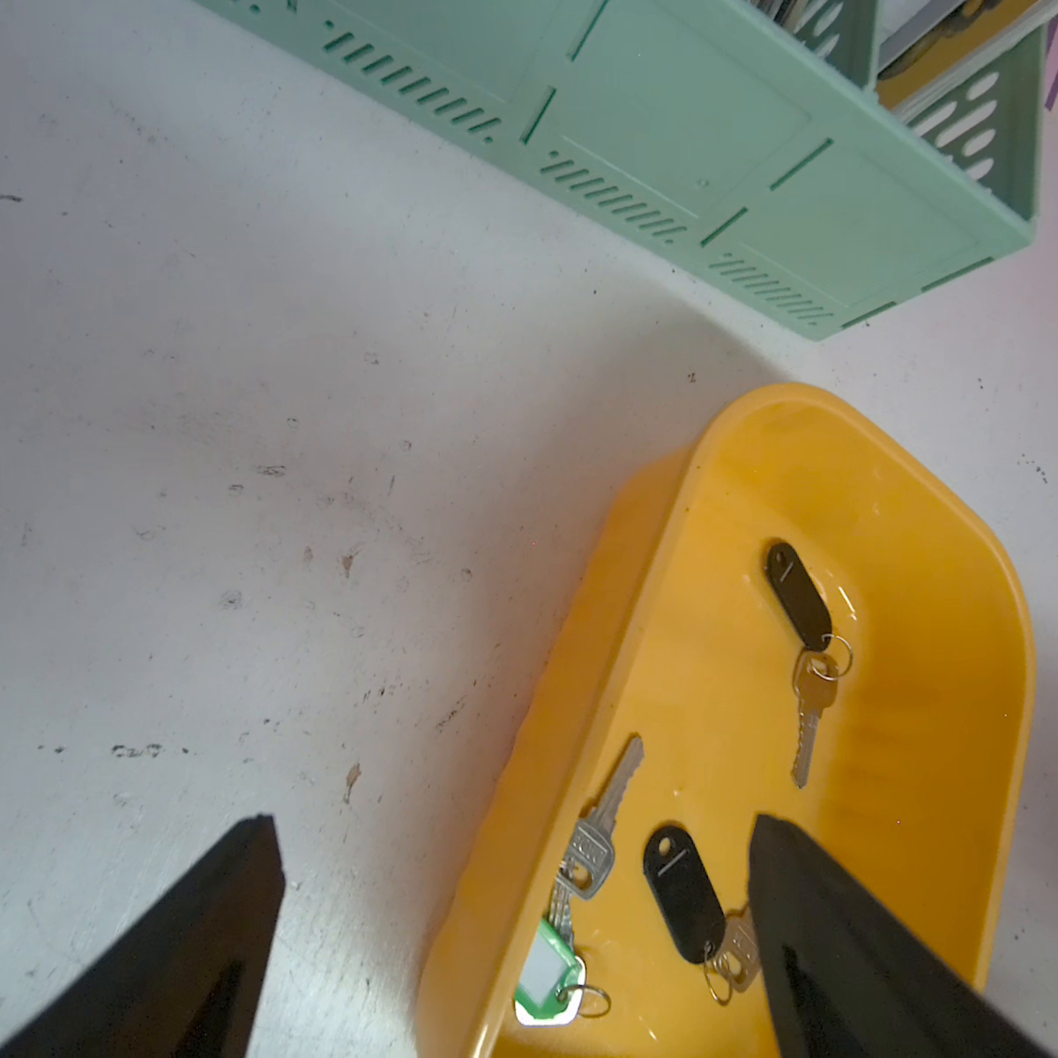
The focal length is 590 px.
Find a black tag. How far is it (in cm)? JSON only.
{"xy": [686, 897], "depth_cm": 21.7}
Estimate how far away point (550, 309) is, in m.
0.225
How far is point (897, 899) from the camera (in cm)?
21.3
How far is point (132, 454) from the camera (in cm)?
16.9
